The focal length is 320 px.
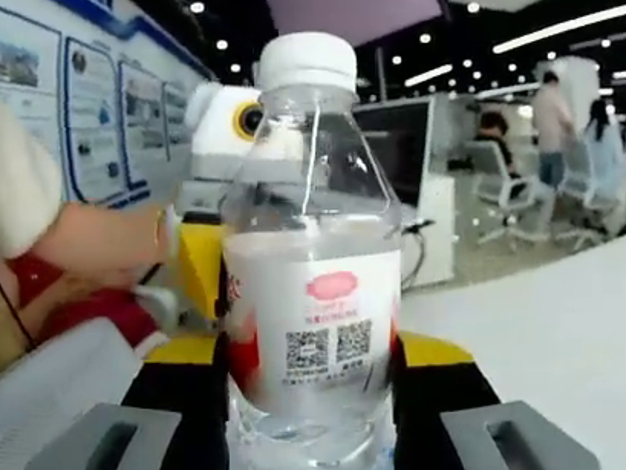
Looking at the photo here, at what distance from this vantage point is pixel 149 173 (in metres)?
2.650

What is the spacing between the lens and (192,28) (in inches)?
134.98

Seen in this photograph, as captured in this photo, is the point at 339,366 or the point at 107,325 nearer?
the point at 339,366

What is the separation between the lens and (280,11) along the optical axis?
761 millimetres

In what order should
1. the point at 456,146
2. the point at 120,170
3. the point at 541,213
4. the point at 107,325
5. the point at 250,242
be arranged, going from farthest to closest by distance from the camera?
1. the point at 456,146
2. the point at 541,213
3. the point at 120,170
4. the point at 107,325
5. the point at 250,242

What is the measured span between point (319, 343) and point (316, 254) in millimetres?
25

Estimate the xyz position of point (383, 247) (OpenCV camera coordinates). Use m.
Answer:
(0.020, 0.004, 0.090)

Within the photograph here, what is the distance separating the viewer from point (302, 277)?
0.270 ft

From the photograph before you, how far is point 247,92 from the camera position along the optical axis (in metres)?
0.188

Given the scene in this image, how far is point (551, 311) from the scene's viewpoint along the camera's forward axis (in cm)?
45.3

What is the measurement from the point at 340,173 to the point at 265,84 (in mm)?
40

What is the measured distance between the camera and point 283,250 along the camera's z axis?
0.083m

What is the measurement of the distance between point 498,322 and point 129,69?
2948 millimetres

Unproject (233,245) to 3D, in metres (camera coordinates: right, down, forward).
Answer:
(-0.022, 0.003, 0.089)

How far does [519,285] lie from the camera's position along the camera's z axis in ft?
1.854

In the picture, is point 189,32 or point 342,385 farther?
point 189,32

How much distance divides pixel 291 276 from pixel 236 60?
5367mm
